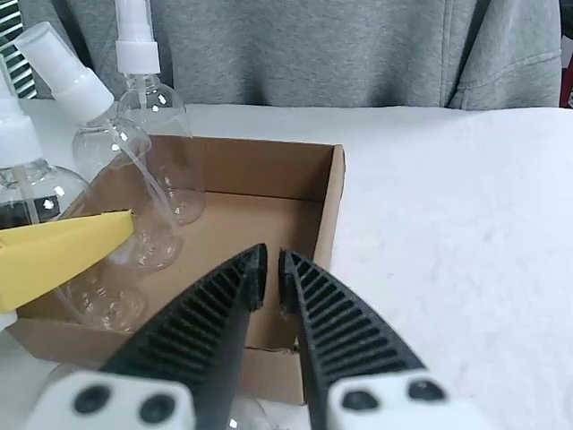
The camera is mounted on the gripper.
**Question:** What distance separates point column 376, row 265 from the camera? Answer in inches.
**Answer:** 11.5 in

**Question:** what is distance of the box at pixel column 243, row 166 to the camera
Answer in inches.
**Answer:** 13.0 in

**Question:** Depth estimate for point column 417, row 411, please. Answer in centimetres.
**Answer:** 7.2 cm

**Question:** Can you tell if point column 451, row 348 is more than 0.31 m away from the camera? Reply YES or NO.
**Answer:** NO

